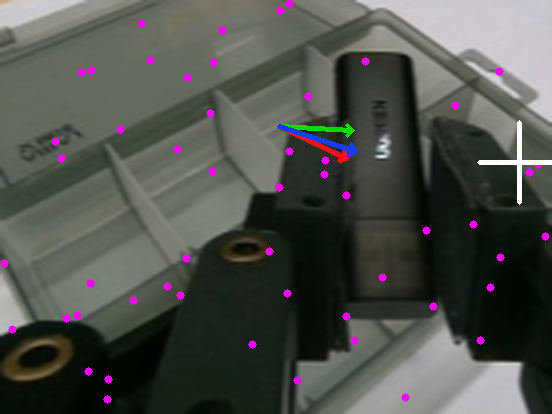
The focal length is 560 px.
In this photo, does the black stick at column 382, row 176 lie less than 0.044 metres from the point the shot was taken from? no
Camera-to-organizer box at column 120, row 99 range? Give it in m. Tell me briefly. 0.289 metres from the camera.
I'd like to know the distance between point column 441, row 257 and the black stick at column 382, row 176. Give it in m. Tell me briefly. 0.017 metres or so.
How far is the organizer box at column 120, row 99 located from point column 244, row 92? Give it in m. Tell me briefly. Looks like 0.071 metres.
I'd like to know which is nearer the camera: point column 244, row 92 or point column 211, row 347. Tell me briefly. point column 211, row 347
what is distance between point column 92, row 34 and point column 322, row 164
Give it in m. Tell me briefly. approx 0.270 metres
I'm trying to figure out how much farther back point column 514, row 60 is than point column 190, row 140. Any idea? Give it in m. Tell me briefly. Around 0.044 metres deeper.
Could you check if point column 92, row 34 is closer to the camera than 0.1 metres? no
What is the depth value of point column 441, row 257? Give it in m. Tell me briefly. Maybe 0.089 metres.
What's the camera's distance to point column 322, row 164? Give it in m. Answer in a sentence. Point column 322, row 164 sits about 0.089 metres away.
